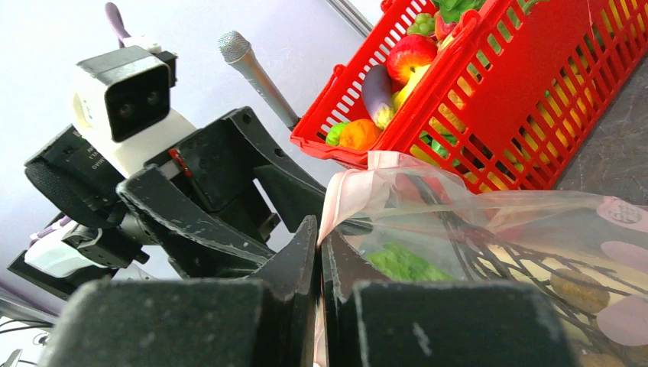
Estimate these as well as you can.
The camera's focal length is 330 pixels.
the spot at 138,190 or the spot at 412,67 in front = The spot at 138,190
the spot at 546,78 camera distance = 34.0 cm
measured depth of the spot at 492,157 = 33.7 cm
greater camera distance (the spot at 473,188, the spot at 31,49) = The spot at 31,49
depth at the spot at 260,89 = 58.2 cm
